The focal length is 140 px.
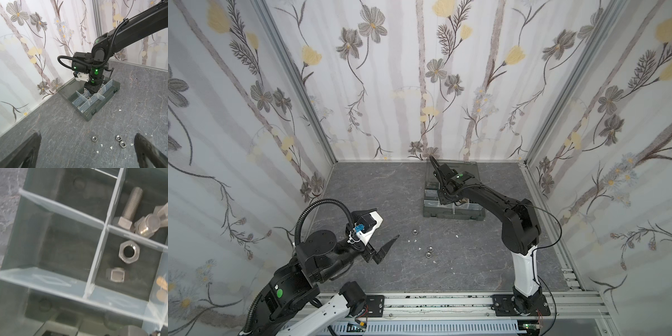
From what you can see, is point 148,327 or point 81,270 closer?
point 148,327

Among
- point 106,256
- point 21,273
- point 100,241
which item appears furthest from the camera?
point 106,256

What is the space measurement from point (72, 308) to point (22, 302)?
0.057 metres

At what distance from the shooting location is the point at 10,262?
0.156 m

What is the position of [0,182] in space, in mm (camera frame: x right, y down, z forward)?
(-88, -73, 206)

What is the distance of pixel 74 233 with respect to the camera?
184 millimetres

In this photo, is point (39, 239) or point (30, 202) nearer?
point (30, 202)

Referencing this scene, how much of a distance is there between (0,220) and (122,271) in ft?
0.496

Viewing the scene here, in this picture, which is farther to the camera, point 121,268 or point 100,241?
point 121,268

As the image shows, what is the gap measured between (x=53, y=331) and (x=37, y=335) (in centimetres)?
1.5

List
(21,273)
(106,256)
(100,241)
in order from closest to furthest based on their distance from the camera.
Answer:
(100,241), (21,273), (106,256)

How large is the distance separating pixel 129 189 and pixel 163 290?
0.378 feet

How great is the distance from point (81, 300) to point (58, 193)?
122 millimetres

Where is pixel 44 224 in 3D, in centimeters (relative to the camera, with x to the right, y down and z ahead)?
(-4.1, -2.9, 19.1)

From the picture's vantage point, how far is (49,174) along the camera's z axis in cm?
17.3

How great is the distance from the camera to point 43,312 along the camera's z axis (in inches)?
7.66

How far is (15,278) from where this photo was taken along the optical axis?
140 millimetres

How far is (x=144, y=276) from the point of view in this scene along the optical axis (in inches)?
6.57

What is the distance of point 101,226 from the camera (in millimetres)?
140

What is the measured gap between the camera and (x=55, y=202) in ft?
0.436

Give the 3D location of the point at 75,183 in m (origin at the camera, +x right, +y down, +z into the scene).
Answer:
(-0.007, -0.074, 0.183)

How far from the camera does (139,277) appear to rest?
16.8cm

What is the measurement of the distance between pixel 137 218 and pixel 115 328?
13.1 centimetres
